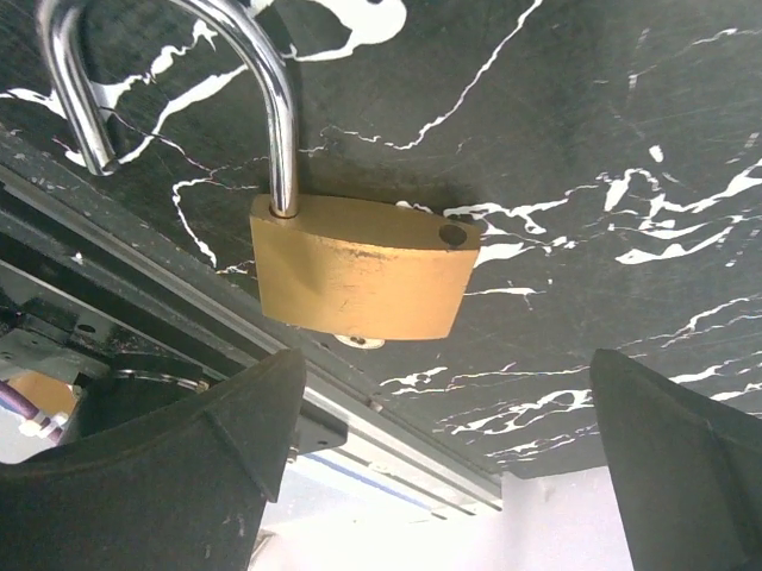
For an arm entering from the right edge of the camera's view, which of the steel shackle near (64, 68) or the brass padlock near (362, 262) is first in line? The brass padlock.
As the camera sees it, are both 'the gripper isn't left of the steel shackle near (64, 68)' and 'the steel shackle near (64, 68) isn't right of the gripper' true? Yes.
